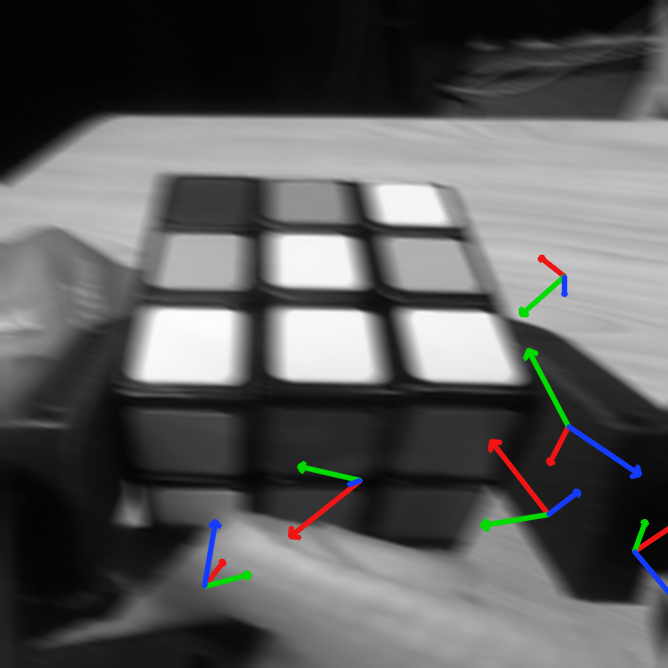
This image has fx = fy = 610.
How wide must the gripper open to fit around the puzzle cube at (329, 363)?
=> 5.2 cm
